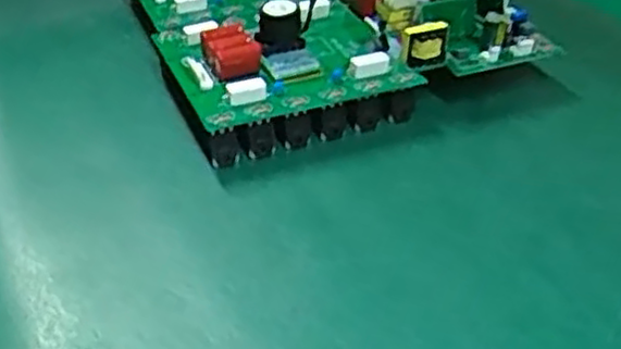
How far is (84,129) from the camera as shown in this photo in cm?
46.1

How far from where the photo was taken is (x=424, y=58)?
0.482 meters

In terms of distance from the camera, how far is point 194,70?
46.7 cm

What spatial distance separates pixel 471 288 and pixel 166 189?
16.9cm

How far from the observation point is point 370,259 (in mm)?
389

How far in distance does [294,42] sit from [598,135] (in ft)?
0.617

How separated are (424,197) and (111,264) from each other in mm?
175

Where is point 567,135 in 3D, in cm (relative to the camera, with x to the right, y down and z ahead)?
(14.9, -2.2, 48.4)

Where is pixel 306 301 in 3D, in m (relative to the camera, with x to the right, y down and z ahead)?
(-0.003, 0.061, 0.366)

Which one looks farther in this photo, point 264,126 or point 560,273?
point 264,126

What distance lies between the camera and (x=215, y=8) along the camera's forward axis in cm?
54.1

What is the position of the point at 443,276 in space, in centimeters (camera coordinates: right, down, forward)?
(6.2, 5.0, 37.9)

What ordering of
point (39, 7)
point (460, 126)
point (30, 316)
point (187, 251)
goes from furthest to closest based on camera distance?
point (39, 7) → point (460, 126) → point (187, 251) → point (30, 316)

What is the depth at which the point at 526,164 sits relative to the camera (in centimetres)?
46.2

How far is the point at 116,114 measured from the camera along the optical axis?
47.4cm

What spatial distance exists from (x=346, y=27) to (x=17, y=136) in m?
0.227

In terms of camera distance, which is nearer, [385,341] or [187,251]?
[385,341]

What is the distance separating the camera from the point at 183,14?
0.526 meters

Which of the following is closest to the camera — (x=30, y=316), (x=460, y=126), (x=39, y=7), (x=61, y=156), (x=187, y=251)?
(x=30, y=316)

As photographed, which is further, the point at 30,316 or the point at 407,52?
the point at 407,52

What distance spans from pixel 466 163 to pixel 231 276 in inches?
6.45

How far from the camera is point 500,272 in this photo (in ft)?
1.257

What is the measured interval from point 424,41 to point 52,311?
26.8cm
